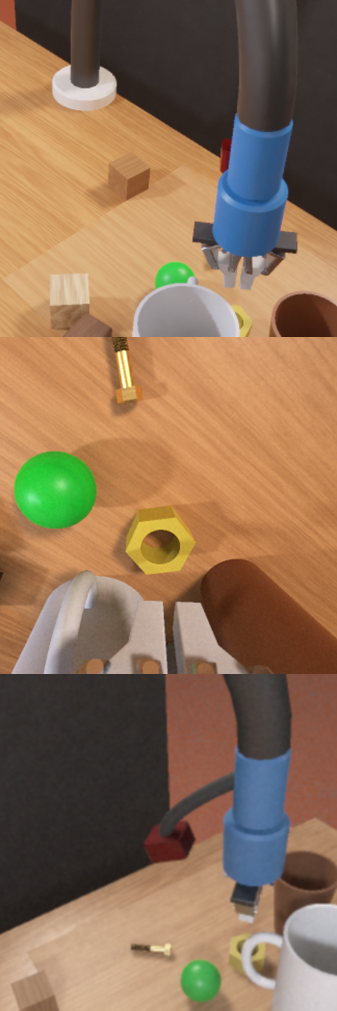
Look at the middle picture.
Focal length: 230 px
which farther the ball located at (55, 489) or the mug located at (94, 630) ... The mug
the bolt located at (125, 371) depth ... 119 millimeters
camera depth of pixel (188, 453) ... 149 millimeters
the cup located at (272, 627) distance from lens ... 118 millimeters
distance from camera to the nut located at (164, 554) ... 161 millimeters
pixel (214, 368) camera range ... 134 millimeters
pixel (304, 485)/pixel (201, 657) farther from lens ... Pixel (304, 485)
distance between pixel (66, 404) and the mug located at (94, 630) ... 130 millimeters
